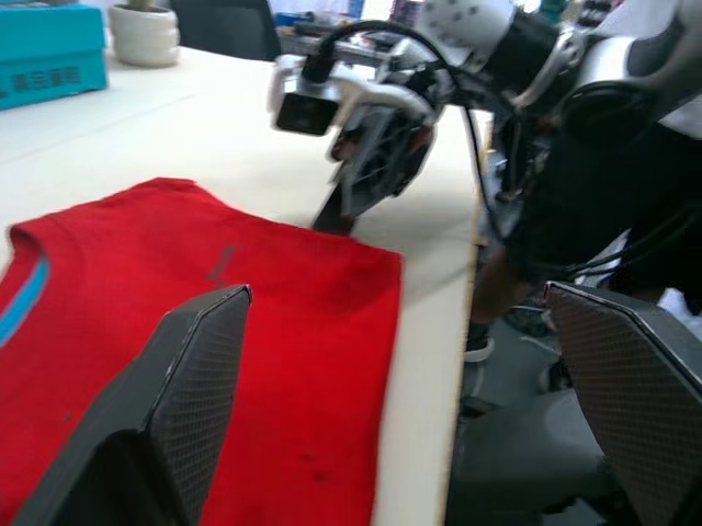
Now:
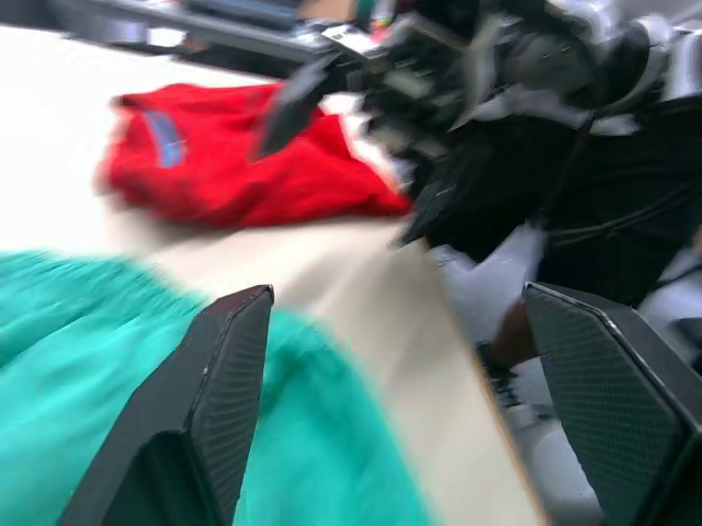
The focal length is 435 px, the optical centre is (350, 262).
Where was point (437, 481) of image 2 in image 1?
[404, 311]
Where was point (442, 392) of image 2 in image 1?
[440, 282]
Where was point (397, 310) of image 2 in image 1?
[435, 239]
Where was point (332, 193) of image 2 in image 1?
hidden
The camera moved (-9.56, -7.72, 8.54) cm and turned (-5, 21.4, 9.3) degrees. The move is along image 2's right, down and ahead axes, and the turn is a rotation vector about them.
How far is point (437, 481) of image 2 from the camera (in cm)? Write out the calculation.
In image 1: (404, 311)
Lens distortion: small
Without the rotation = (404, 311) rotated by (5, -21.4, -9.3) degrees = (244, 277)
Disparity in y = 277 - 481 = -204 px
Pixels from centre = 277 - 262 = 15 px
Depth = (focal length * move down - pixels from centre * move ahead) / disparity = (435 * (-7.72) - 15 * 8.54) / (-204) = (-3358.2 - 128.1) / (-204) = -3486.3 / (-204) = 17.1 cm
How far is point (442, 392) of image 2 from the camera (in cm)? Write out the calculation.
In image 1: (440, 282)
Lens distortion: small
Without the rotation = (440, 282) rotated by (5, -21.4, -9.3) degrees = (275, 242)
Disparity in x = 275 - 442 = -167 px
Pixels from centre = 275 - 350 = -75 px
Depth = (focal length * move right - pixels from centre * move ahead) / disparity = (435 * (-9.56) - (-75) * 8.54) / (-167) = (-4158.6 - (-640.5)) / (-167) = -3518.1 / (-167) = 21.1 cm
